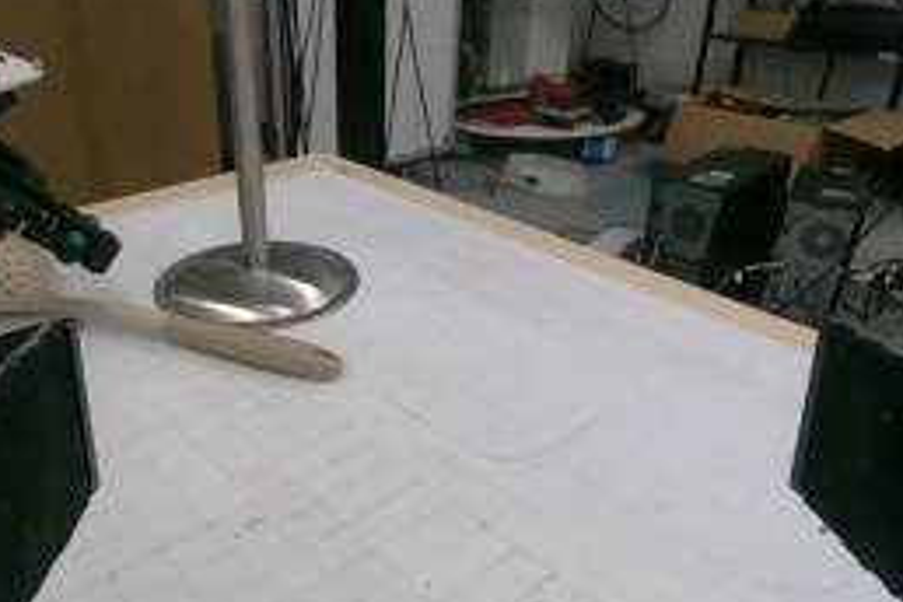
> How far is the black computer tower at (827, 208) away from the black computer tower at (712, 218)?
Just about 25.3 centimetres.
